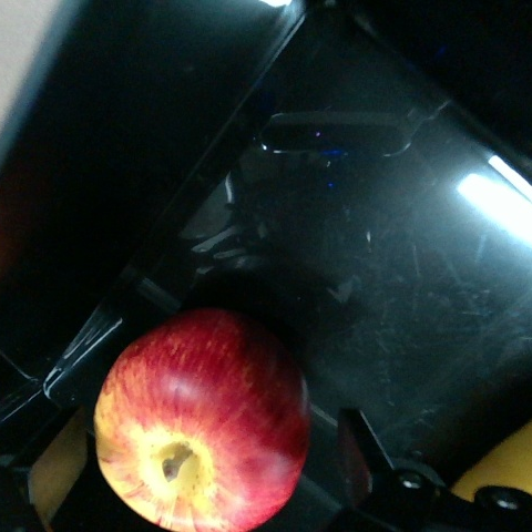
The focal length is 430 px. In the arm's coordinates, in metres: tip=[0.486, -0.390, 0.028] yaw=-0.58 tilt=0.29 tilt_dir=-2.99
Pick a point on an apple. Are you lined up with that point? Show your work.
Apple: at (202, 419)
Where the gripper would land: (211, 433)
Error right in the image ≈ 0.008 m, after correcting for the viewing angle (in raw pixels, the point is left of the landing spot)
Error up in the image ≈ 0.030 m
Image right, in the arm's axes = (cos(yaw), sin(yaw)) = (cos(-0.58), sin(-0.58)) = (0.836, -0.548)
Image up, in the arm's axes = (-sin(yaw), cos(yaw)) = (0.548, 0.836)
Move = error right * image right + error up * image up = 0.008 * (0.836, -0.548) + 0.030 * (0.548, 0.836) = (0.023, 0.021) m
Goal = tip + move = (0.486, -0.390) + (0.023, 0.021) = (0.509, -0.369) m
Length of the move = sqrt(0.023^2 + 0.021^2) = 0.031 m
Lined up (within 0.02 m)? 0.031 >= 0.02, so no
